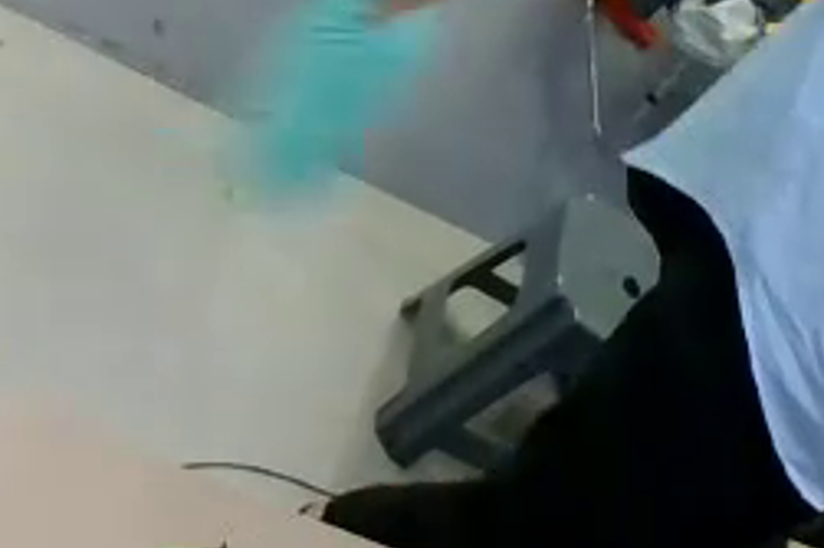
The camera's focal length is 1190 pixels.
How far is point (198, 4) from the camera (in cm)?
217.7
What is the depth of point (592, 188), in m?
2.543
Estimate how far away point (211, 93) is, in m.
2.075
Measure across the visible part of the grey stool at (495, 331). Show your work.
True size ≈ 51.3 cm
Edge pixels: (388, 455), (609, 203)
Size in the image = sqrt((609 - 388)^2 + (455 - 203)^2) = 335 px
